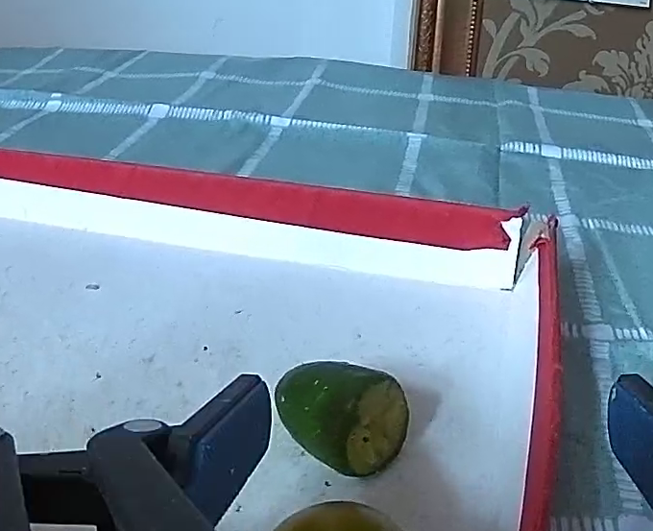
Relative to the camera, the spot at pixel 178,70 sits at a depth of fifty-nine centimetres.
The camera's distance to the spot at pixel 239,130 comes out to forty-seven centimetres.
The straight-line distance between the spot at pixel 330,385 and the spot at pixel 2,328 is fourteen centimetres.
